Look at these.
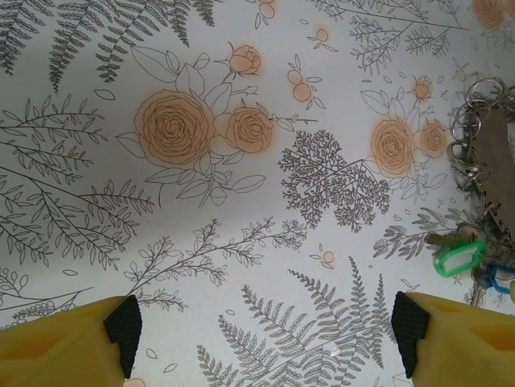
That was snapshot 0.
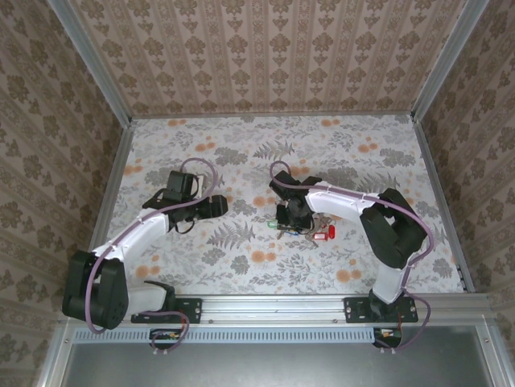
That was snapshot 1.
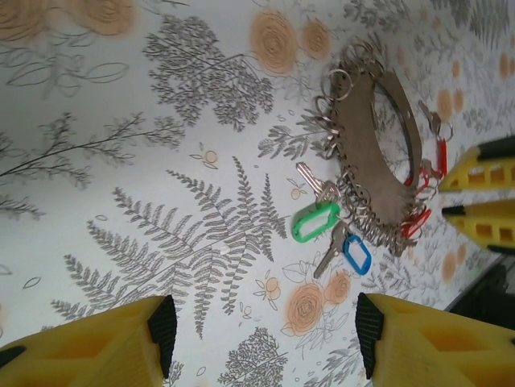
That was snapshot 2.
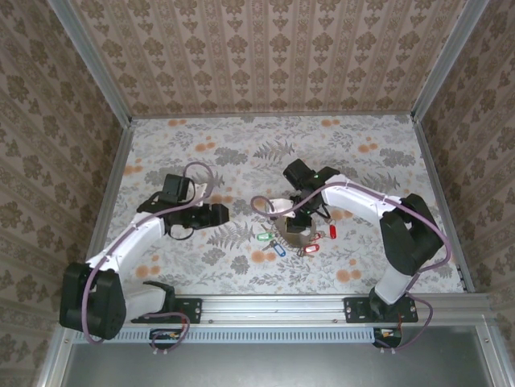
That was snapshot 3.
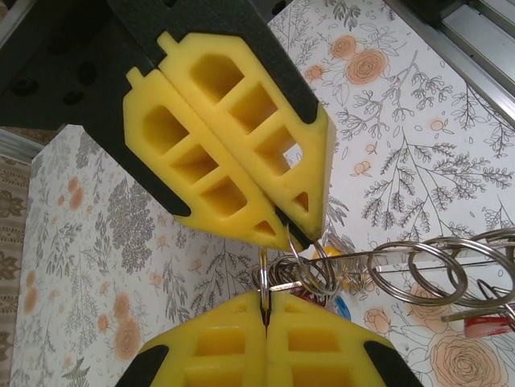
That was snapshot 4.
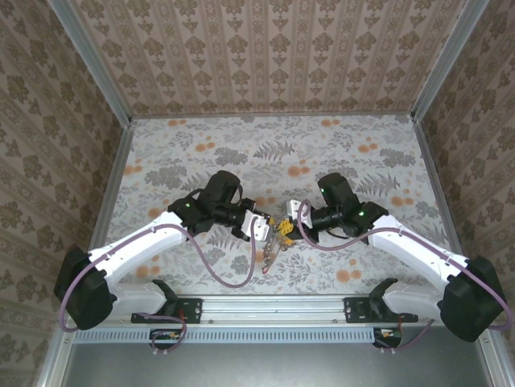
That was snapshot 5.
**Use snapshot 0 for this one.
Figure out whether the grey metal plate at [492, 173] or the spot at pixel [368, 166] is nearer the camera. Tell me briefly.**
the spot at pixel [368, 166]

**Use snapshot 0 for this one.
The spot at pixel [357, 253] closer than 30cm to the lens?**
yes

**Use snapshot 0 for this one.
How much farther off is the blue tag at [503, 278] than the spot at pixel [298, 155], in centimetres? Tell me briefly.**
6.4cm.

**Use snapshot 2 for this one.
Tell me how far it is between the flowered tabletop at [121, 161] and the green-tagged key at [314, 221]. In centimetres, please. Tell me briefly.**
~14.5cm

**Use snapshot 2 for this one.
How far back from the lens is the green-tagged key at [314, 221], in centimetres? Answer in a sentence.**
It's about 24.1cm away.

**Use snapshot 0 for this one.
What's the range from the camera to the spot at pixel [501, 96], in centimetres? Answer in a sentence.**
I'd estimate 26.8cm.

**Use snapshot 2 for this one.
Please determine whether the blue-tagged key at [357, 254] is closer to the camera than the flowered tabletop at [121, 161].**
no

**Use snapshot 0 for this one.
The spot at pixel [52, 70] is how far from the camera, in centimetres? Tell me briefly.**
Maybe 14.2cm.

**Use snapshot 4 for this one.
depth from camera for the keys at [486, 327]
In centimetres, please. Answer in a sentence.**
I'd estimate 19.5cm.

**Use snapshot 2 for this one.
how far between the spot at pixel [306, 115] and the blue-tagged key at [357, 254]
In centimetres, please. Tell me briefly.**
approx 13.1cm

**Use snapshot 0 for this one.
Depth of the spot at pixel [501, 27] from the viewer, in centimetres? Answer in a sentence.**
The spot at pixel [501, 27] sits about 27.2cm away.

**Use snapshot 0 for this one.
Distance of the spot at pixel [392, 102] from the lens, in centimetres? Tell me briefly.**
Approximately 21.9cm.

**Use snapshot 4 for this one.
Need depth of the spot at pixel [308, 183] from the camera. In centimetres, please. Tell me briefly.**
Approximately 8.2cm.

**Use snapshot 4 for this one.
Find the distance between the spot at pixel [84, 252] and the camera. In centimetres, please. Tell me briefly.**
47.4cm.

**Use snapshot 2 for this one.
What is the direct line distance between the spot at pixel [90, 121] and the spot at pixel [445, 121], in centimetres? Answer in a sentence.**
That's roughly 38.0cm.

